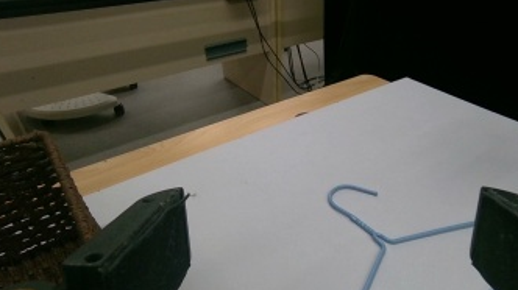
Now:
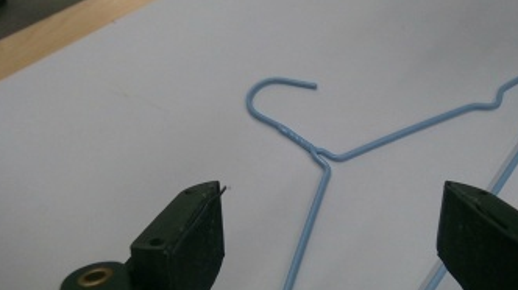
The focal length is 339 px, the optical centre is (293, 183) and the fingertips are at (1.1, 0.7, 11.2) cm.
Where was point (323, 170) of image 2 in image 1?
[380, 248]
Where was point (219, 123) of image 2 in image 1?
[308, 209]
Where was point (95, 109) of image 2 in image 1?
[226, 189]
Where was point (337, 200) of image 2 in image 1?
[390, 268]
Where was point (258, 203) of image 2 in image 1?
[333, 263]
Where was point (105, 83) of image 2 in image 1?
[233, 174]
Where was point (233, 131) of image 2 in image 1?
[318, 215]
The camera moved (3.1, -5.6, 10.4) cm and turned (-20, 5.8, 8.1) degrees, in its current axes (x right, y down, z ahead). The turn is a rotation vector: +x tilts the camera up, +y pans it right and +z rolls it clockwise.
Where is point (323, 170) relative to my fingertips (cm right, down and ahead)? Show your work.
Same point in image 1: (380, 248)
Lens distortion: small
Without the rotation = (380, 248) rotated by (20, -5.8, -8.1) degrees = (344, 118)
Disparity in y = 118 - 170 = -52 px
Pixels from centre = 118 - 183 = -65 px
Depth = (focal length · move down - pixels from centre · move ahead) / disparity = (339 · (-5.6) - (-65) · 10.4) / (-52) = (-1898.4 - (-676)) / (-52) = -1222.4 / (-52) = 23.5 cm
Right of the camera = (x - centre x) · depth / focal length = (323 - 293) · 23.5 / 339 = 2.1 cm
Down from the camera = (y - centre y) · depth / focal length = (170 - 183) · 23.5 / 339 = -0.9 cm
From the fingertips = (right, down, depth) - fingertips = (2.1, -0.9, 23.5) - (1.1, 0.7, 11.2) = (1.0, -1.6, 12.3) cm
Would the fingertips close on that exact spot? no
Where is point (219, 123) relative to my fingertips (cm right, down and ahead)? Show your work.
Same point in image 1: (308, 209)
Lens distortion: small
Without the rotation = (308, 209) rotated by (20, -5.8, -8.1) degrees = (268, 89)
Disparity in x = 268 - 219 = 49 px
Pixels from centre = 268 - 293 = -25 px
Depth = (focal length · move right - pixels from centre · move ahead) / disparity = (339 · 3.1 - (-25) · 10.4) / 49 = (1050.9 - (-260)) / 49 = 1310.9 / 49 = 26.8 cm
Right of the camera = (x - centre x) · depth / focal length = (219 - 293) · 26.8 / 339 = -5.9 cm
Down from the camera = (y - centre y) · depth / focal length = (123 - 183) · 26.8 / 339 = -4.7 cm
From the fingertips = (right, down, depth) - fingertips = (-5.9, -4.7, 26.8) - (1.1, 0.7, 11.2) = (-7.0, -5.4, 15.6) cm
Would the fingertips close on that exact spot? no
